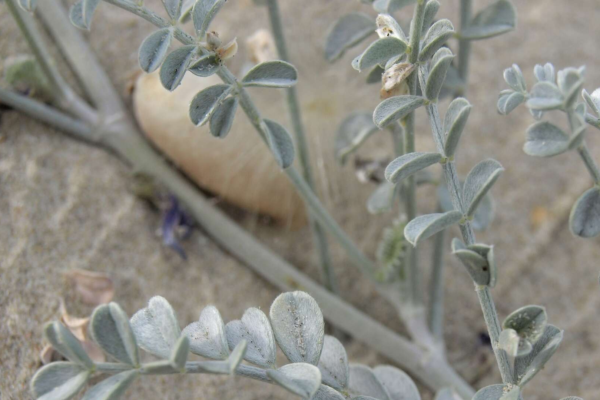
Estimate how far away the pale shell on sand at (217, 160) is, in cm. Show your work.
Endpoints: (138, 77), (303, 218)
Real span ≈ 4.2 cm
Span in pixels = √((303 − 138)² + (218 − 77)²) = 217 px
Focal length ≈ 1260 px
Depth = focal length × real span / span in pixels = 1260 × 4.2 / 217 = 24.4 cm
